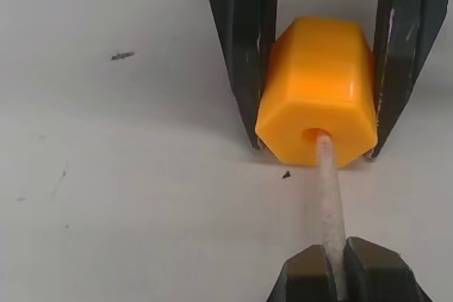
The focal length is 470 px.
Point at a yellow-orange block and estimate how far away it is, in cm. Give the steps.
Pixel: (320, 80)
Edges: (315, 164), (320, 18)
Size in pixels = sqrt((320 - 315)^2 + (164 - 18)^2) = 146 px
True size ≈ 3.8 cm
Depth = focal length * true size / size in pixels = 470 * 3.8 / 146 = 12.2 cm
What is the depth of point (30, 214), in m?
0.122
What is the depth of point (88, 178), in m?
0.128
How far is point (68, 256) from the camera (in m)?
0.117
